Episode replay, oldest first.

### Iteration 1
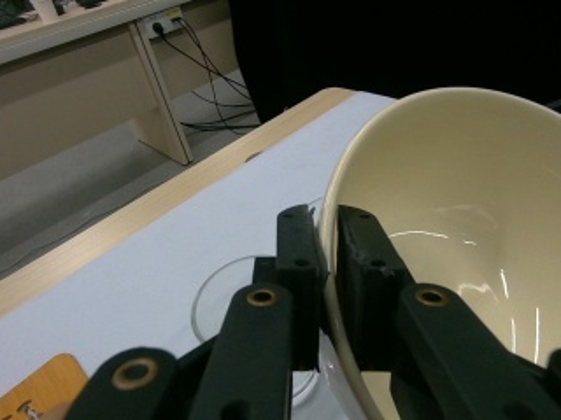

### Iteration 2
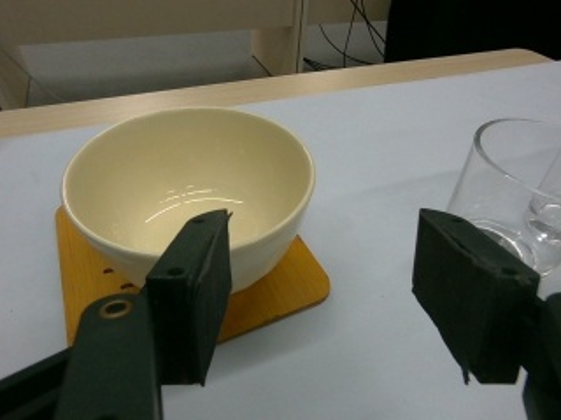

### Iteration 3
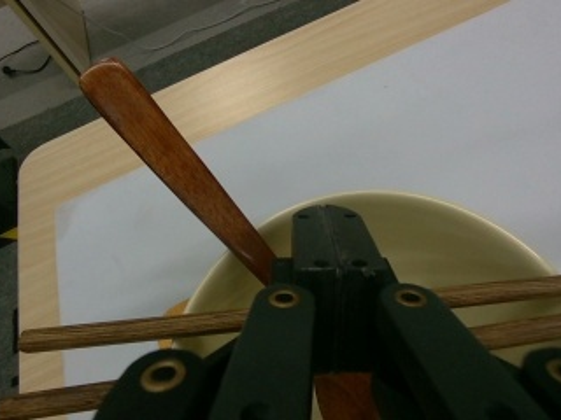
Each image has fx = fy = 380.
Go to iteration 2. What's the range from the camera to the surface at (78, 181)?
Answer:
Roughly 19 centimeters from the viewpoint.
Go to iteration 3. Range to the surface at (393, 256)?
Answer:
The surface at (393, 256) sits about 14 centimeters away.
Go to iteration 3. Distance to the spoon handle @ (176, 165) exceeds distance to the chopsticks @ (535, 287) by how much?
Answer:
4 centimeters farther.
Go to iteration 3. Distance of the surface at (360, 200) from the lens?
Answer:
It's 13 centimeters away.
